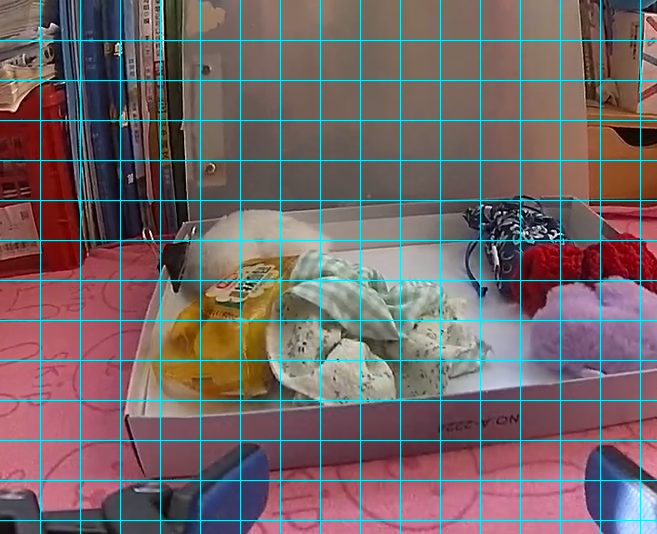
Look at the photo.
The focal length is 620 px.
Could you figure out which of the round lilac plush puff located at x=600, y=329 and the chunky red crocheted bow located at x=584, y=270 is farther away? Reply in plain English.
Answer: Of the round lilac plush puff located at x=600, y=329 and the chunky red crocheted bow located at x=584, y=270, the camera is farther from the chunky red crocheted bow.
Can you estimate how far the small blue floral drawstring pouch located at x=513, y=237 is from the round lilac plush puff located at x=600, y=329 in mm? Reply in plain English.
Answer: Taking depth into account, the round lilac plush puff located at x=600, y=329 and the small blue floral drawstring pouch located at x=513, y=237 are 122 mm apart.
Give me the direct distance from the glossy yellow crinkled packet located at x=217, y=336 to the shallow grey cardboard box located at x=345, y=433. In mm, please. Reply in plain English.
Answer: In the real scene, the glossy yellow crinkled packet located at x=217, y=336 and the shallow grey cardboard box located at x=345, y=433 are separated by 74 mm, point to point.
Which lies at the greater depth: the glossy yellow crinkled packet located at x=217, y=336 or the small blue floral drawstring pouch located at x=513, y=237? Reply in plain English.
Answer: Looking at the glossy yellow crinkled packet located at x=217, y=336 and the small blue floral drawstring pouch located at x=513, y=237, the one further back is the small blue floral drawstring pouch.
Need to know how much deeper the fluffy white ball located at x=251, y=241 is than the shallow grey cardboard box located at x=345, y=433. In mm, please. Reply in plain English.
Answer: Compared with the shallow grey cardboard box located at x=345, y=433, the fluffy white ball located at x=251, y=241 is farther from the lens by 141 mm.
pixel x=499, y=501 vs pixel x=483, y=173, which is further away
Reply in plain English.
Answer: For pixel x=499, y=501 versus pixel x=483, y=173, the deeper object is pixel x=483, y=173.
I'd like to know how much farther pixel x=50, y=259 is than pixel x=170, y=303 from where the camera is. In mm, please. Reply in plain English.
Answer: The front-to-back separation from pixel x=170, y=303 back to pixel x=50, y=259 is 93 mm.
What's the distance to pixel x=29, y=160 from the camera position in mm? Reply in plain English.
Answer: Pixel x=29, y=160 has a depth from the camera of 434 mm.
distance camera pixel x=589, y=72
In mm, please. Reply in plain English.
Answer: Pixel x=589, y=72 has a depth from the camera of 548 mm.
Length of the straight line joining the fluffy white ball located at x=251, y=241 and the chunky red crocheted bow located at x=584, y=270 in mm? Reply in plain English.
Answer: The real-world distance between the fluffy white ball located at x=251, y=241 and the chunky red crocheted bow located at x=584, y=270 is approximately 205 mm.
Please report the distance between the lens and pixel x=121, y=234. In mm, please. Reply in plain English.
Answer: In this image, the depth of pixel x=121, y=234 is roughly 494 mm.
